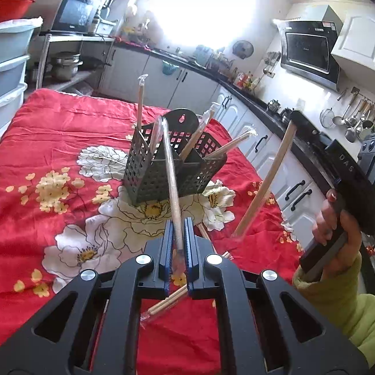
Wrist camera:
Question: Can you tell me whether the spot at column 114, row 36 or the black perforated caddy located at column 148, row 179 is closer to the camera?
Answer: The black perforated caddy located at column 148, row 179 is nearer.

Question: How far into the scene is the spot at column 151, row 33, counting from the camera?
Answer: About 155.5 cm.

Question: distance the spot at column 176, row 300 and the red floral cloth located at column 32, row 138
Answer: About 42.7 cm apart.

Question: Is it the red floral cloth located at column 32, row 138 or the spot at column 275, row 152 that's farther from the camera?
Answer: The more distant is the spot at column 275, row 152.

